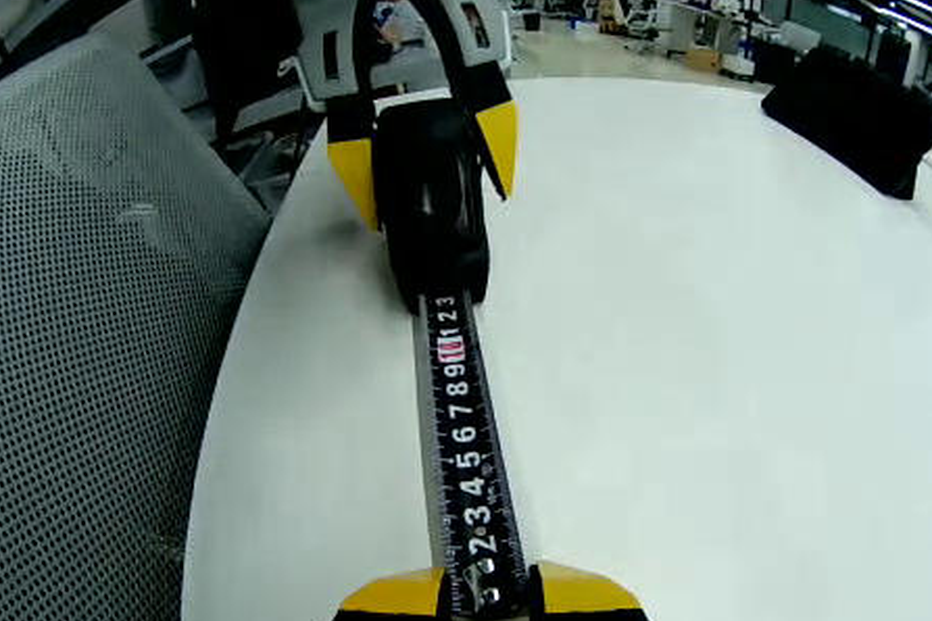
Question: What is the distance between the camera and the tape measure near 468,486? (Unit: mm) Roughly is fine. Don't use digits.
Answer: One hundred thirty-seven millimetres

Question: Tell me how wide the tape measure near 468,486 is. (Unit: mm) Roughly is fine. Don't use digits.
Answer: Twenty-five millimetres

